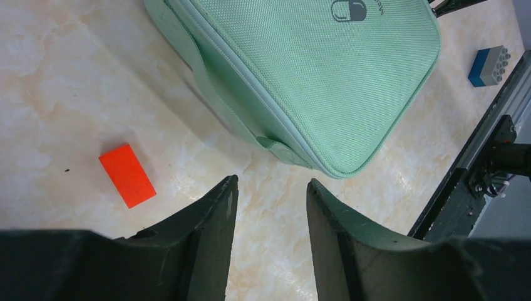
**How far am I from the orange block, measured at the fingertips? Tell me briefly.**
Looks like 14.4 cm.

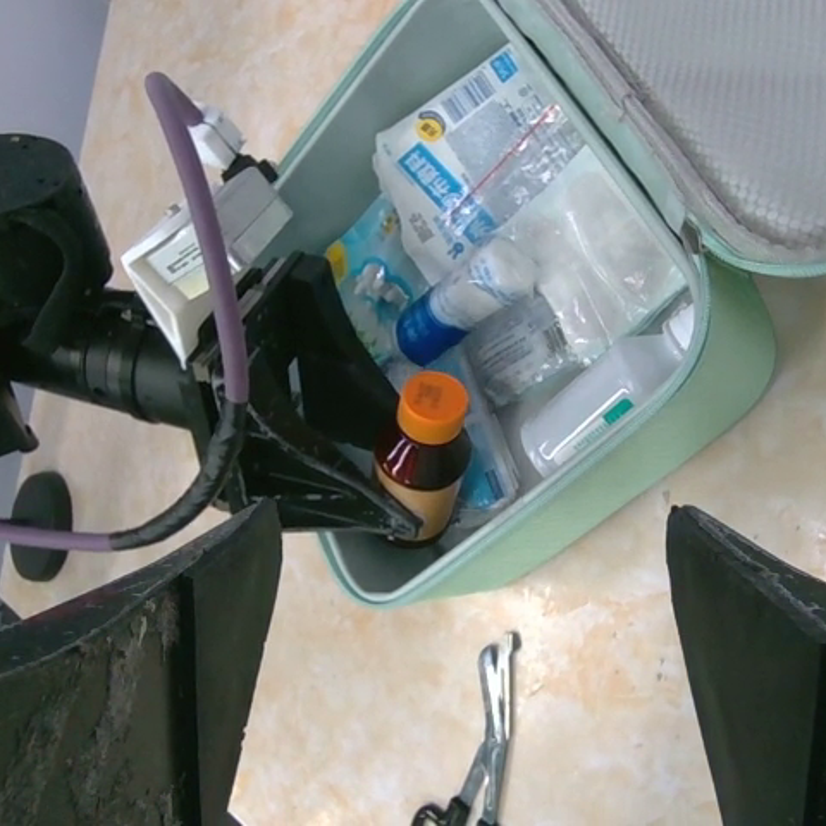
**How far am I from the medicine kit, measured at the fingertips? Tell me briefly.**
Looks like 19.3 cm.

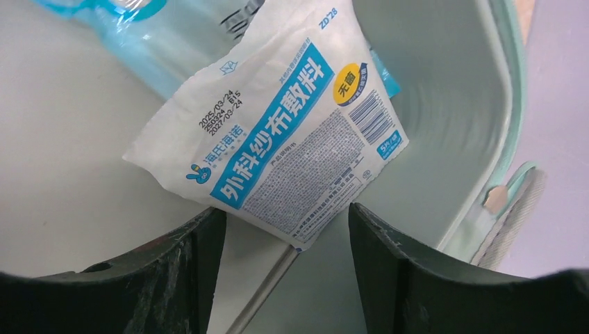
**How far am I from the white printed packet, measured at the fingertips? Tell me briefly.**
Looks like 4.7 cm.

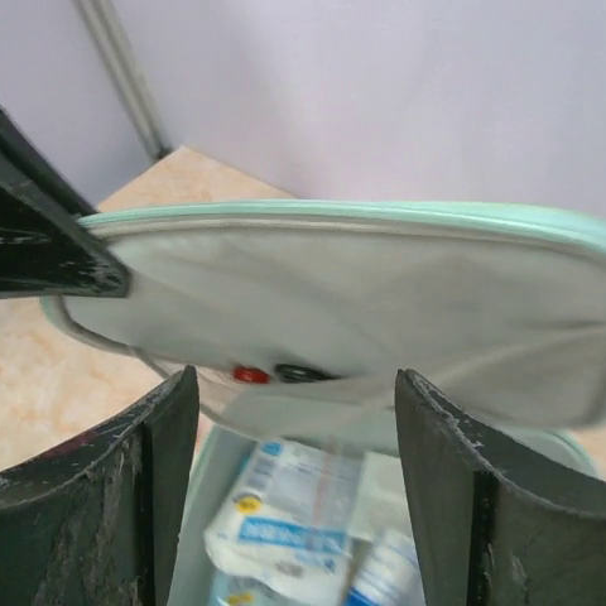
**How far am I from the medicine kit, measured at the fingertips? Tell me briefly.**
Looks like 6.9 cm.

